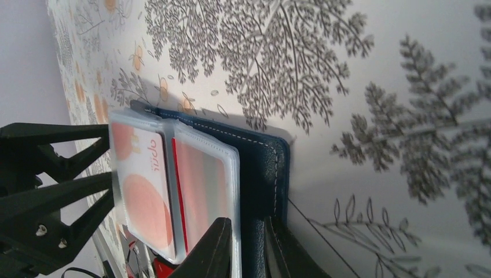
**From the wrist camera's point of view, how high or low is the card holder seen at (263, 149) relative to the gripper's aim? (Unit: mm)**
Up by 29 mm.

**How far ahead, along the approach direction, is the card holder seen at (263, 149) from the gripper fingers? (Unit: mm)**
12 mm.

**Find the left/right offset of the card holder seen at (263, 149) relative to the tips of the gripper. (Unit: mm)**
Right by 4 mm.

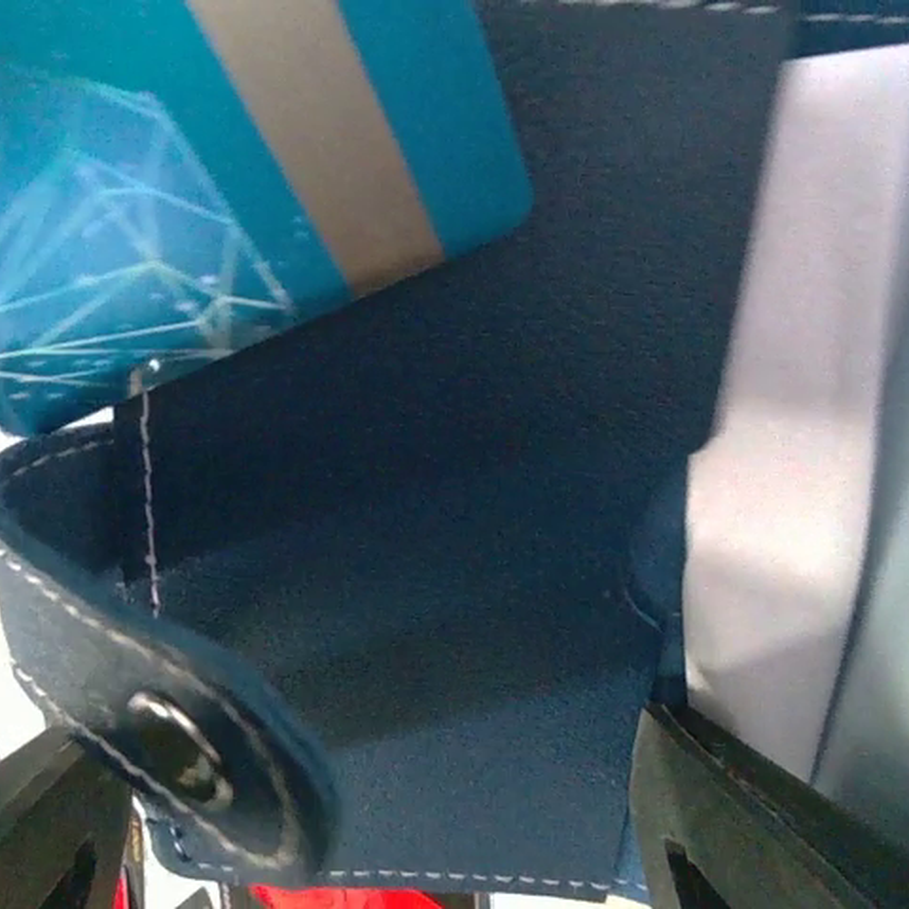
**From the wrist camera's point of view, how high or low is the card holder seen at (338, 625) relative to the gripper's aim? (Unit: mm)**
Up by 9 mm.

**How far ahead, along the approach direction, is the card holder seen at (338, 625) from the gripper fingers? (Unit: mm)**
12 mm.

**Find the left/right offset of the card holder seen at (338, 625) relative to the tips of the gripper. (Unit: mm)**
Left by 7 mm.

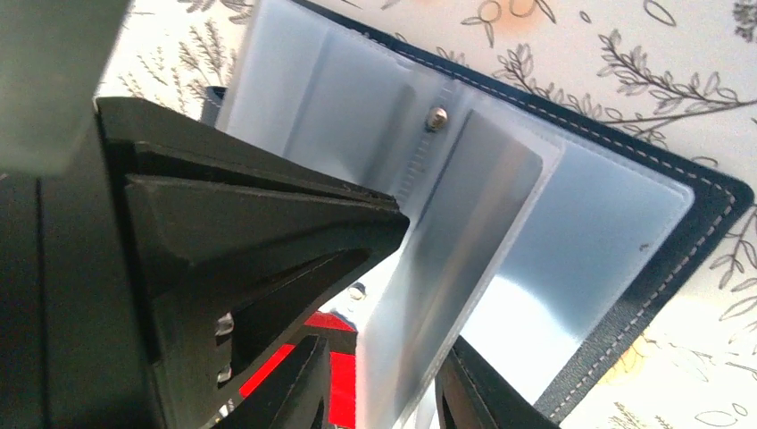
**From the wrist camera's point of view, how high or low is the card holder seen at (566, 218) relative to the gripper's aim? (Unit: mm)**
Up by 23 mm.

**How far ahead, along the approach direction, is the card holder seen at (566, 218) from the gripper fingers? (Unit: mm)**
31 mm.

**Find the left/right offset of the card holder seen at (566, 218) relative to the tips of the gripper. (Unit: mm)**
Right by 52 mm.

